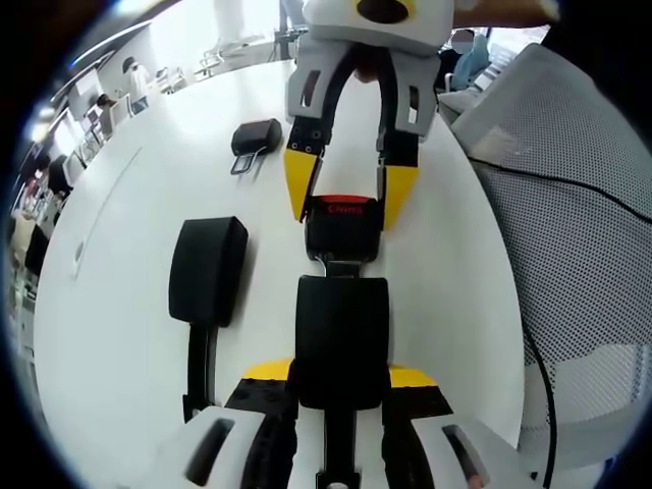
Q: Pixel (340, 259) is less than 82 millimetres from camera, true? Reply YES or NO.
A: NO
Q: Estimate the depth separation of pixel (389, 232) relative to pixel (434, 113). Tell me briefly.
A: The distance from the camera to pixel (389, 232) exceeds that to pixel (434, 113) by 51 millimetres.
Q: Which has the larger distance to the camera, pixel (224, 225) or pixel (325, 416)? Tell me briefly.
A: Of pixel (224, 225) and pixel (325, 416), the more remote from the camera is pixel (224, 225).
